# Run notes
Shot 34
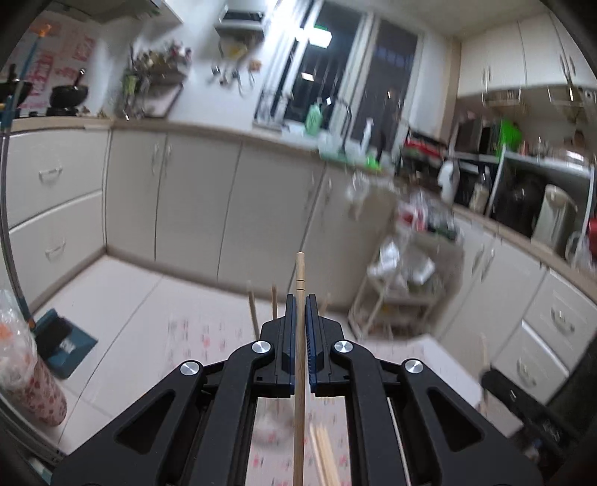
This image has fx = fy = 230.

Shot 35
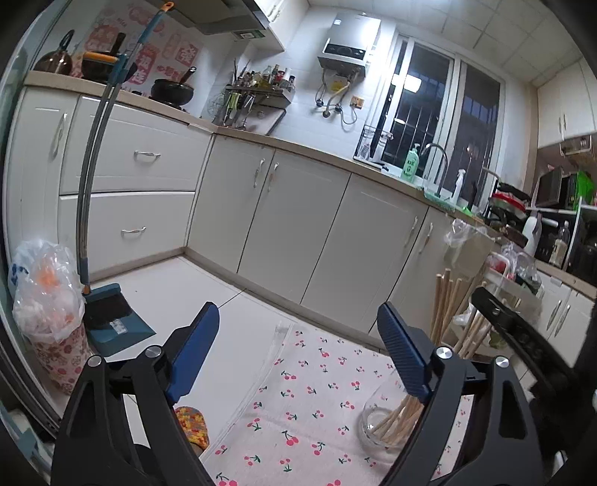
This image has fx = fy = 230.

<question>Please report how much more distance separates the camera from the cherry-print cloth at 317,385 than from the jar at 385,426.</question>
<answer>Approx. 8.0 cm</answer>
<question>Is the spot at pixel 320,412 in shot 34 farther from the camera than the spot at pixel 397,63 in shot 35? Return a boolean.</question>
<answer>False</answer>
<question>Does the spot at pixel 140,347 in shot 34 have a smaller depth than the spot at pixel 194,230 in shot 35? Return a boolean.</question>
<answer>True</answer>
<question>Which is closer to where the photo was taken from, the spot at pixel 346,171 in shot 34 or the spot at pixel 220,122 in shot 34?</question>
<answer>The spot at pixel 346,171 in shot 34</answer>
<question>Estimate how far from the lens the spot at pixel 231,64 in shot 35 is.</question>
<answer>Approx. 147.5 cm</answer>
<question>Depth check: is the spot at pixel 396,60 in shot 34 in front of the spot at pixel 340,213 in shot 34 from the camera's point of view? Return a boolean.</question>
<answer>False</answer>
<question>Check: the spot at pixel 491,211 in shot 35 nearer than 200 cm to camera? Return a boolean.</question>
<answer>True</answer>
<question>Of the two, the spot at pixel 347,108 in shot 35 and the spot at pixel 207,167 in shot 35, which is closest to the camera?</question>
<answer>The spot at pixel 207,167 in shot 35</answer>
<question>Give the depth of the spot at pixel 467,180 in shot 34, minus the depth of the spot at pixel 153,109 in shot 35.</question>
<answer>48.8 cm</answer>
